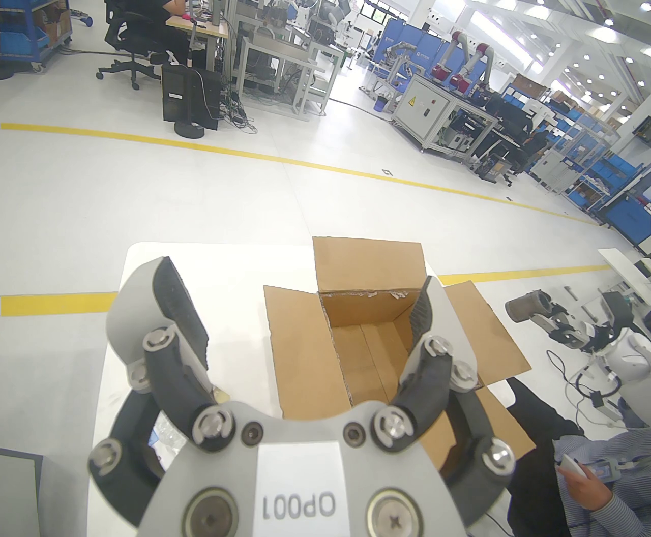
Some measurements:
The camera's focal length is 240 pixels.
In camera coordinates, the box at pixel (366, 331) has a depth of 0.6 metres.
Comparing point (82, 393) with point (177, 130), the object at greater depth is point (177, 130).
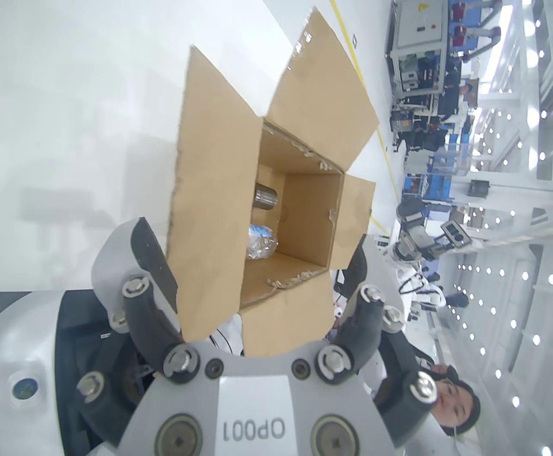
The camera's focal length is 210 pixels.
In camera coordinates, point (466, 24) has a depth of 3.0 metres.
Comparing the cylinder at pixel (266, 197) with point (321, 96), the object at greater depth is the cylinder at pixel (266, 197).
